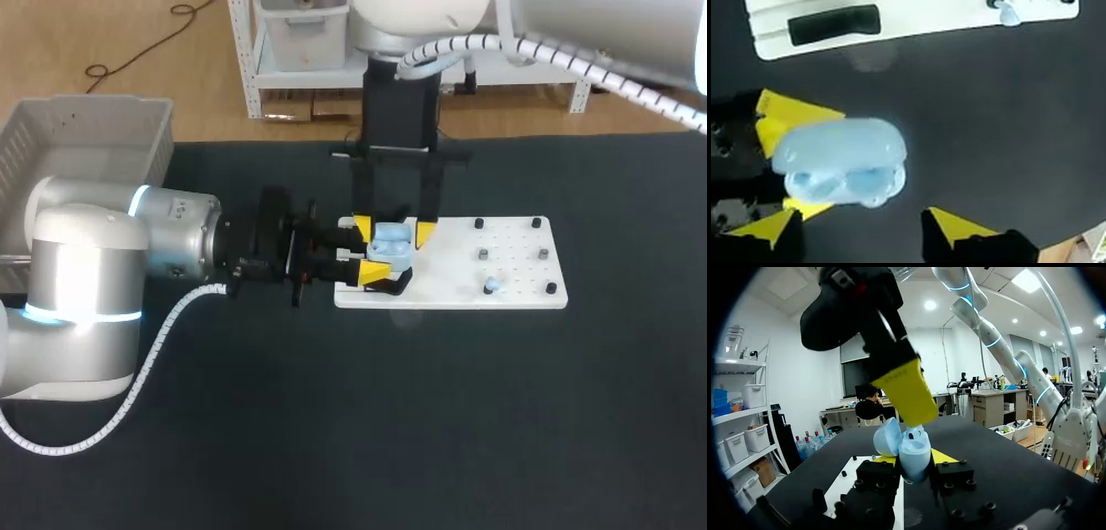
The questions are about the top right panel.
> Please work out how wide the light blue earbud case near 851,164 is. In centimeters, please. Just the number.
4.7
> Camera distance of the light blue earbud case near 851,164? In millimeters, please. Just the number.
101
